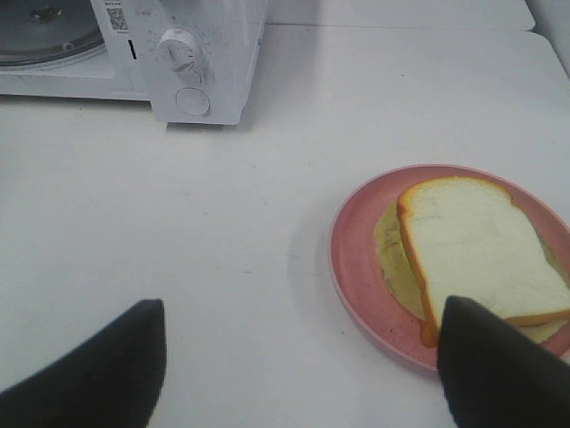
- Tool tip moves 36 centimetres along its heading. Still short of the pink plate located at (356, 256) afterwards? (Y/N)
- N
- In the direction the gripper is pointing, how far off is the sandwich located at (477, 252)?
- 23 centimetres
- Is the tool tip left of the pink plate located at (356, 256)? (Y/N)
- Y
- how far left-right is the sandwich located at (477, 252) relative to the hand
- right 14 centimetres
